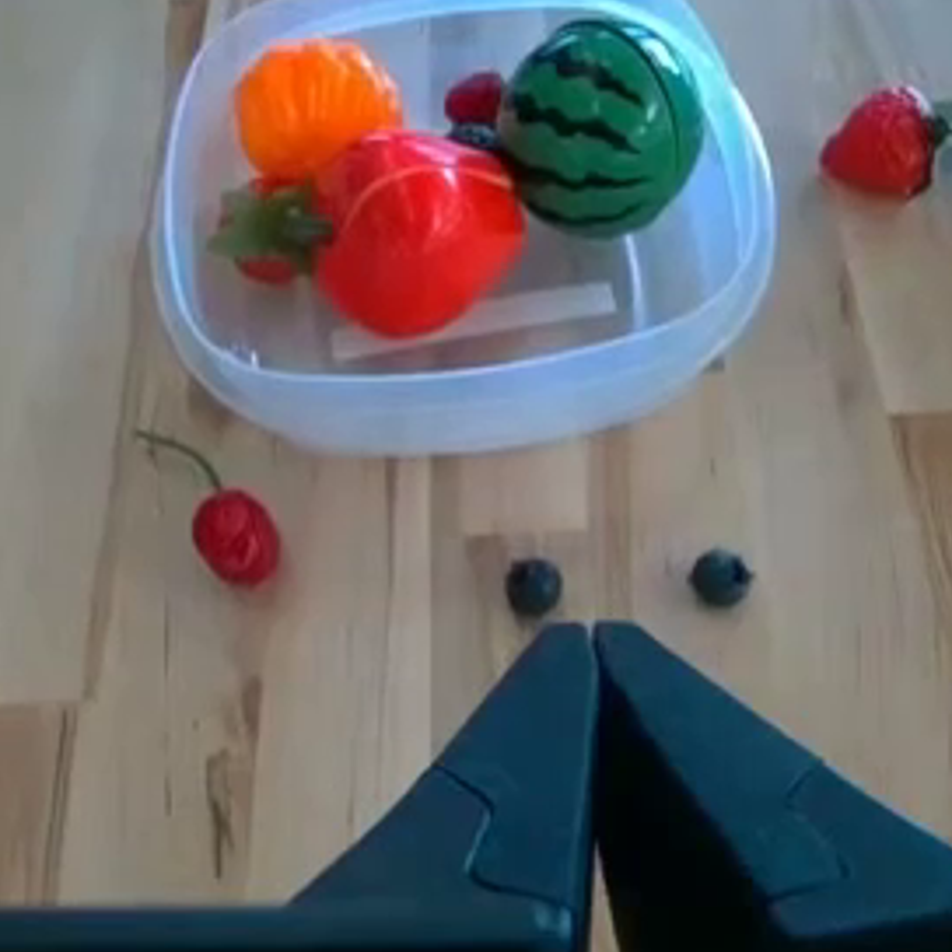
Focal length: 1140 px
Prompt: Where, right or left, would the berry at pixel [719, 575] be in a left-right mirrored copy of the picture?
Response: left

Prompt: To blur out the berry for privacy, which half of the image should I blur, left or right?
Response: right

